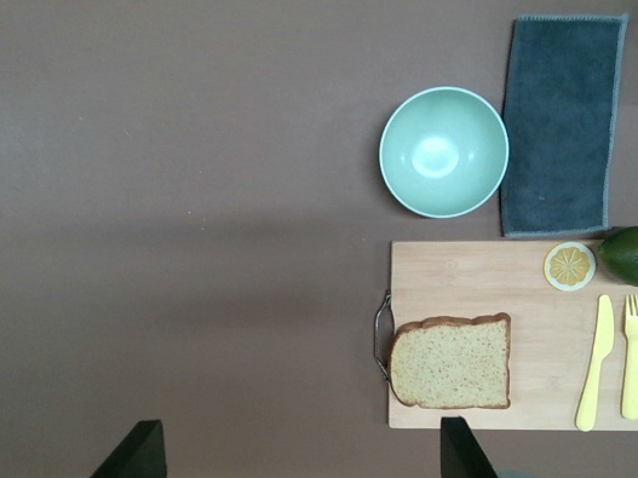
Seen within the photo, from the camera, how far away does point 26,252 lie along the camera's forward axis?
58.3 centimetres

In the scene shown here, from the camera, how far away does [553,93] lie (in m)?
0.509

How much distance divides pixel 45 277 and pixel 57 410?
180 millimetres

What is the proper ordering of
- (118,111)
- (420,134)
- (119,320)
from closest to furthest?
1. (420,134)
2. (118,111)
3. (119,320)

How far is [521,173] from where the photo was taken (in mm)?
526

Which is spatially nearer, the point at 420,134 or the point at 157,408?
the point at 420,134

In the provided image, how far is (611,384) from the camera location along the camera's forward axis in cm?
54.7

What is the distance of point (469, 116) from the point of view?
0.496 meters

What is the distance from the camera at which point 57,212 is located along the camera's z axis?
1.878ft

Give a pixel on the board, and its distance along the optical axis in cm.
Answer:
(526,392), 55.8 cm

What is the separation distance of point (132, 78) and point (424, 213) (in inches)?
14.25

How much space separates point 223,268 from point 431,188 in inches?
10.32

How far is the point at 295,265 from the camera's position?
56.3 cm

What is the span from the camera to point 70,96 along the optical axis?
551 millimetres

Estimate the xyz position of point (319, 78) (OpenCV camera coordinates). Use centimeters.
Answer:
(0.0, -18.0, 52.9)

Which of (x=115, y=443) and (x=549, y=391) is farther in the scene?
(x=115, y=443)

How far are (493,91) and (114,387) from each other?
0.586m

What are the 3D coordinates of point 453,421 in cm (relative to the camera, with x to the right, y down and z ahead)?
(4.1, 5.6, 13.9)
